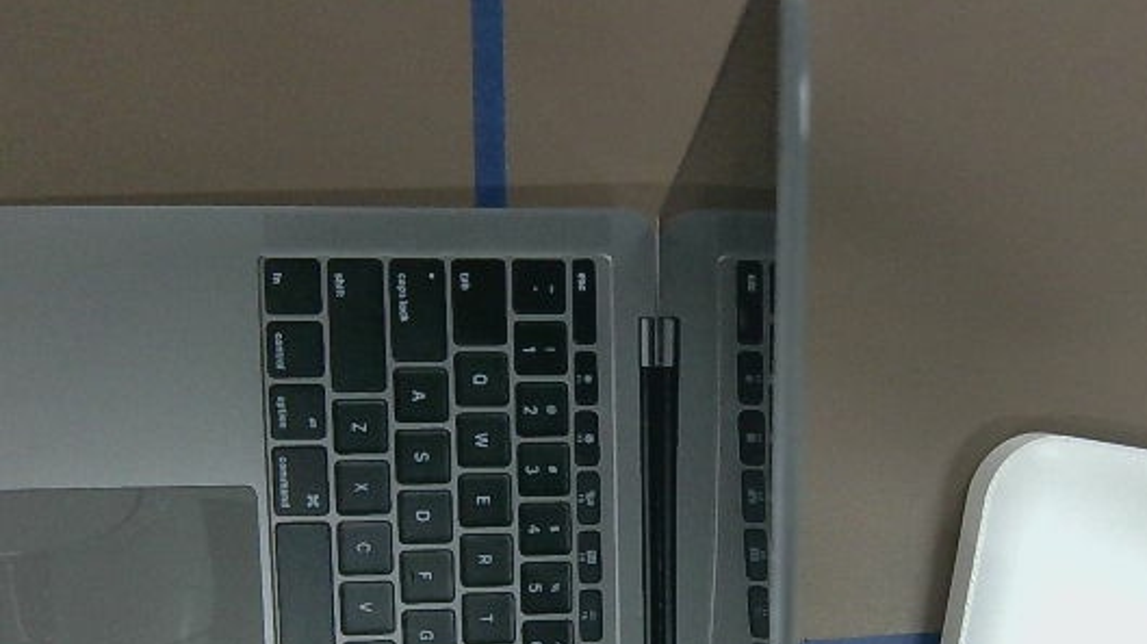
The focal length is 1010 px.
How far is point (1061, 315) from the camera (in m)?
0.366
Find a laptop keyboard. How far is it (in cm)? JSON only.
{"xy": [441, 473], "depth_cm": 32.5}
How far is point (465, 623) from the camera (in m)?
0.331
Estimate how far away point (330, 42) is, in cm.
31.5
